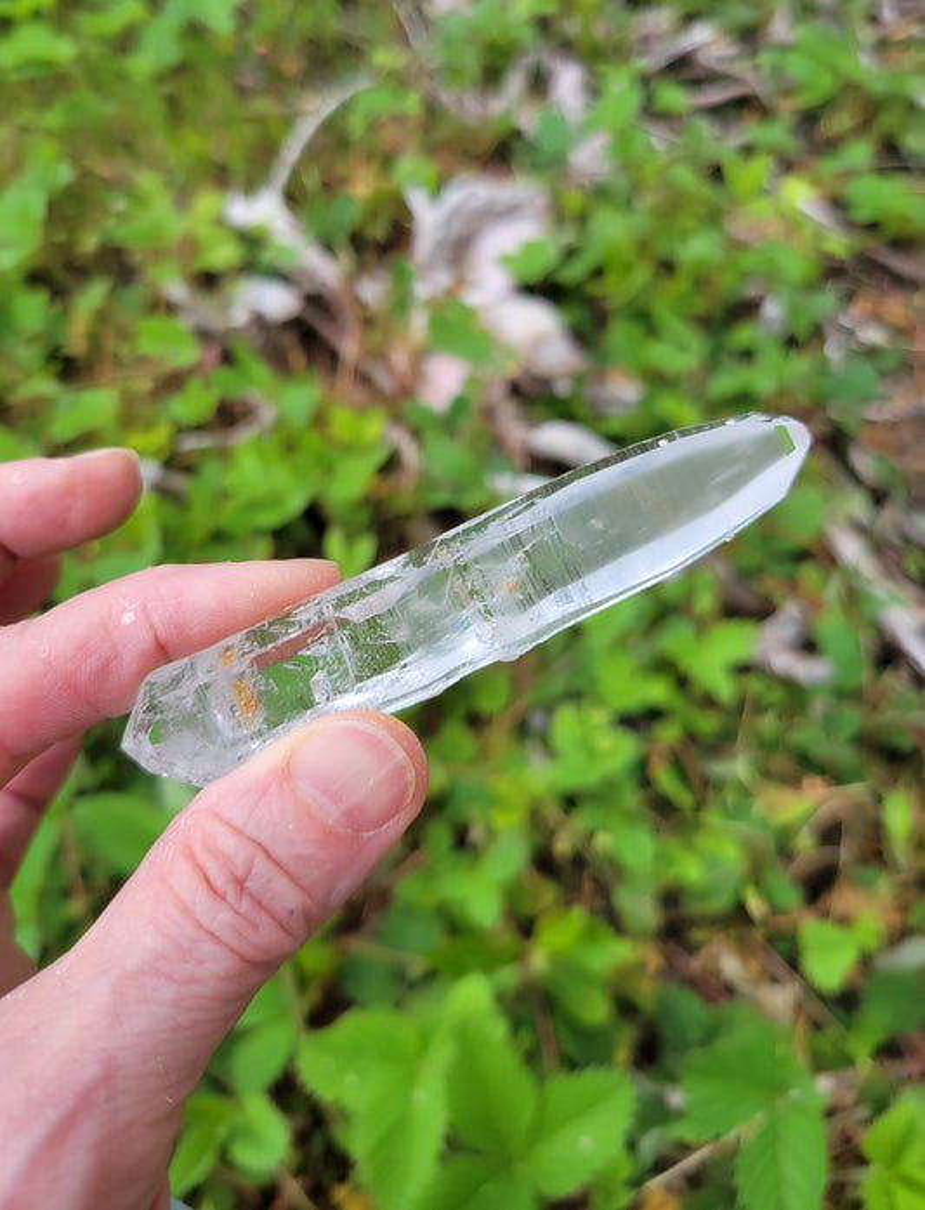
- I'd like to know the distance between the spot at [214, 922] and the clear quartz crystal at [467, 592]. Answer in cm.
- 5.1 centimetres
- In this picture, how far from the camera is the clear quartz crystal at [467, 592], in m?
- 0.159 metres
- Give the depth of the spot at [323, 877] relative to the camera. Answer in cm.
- 14.7 centimetres
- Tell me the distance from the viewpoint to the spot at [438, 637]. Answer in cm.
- 16.1 centimetres
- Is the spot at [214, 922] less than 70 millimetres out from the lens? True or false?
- False
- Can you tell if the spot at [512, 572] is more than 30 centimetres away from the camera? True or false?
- False
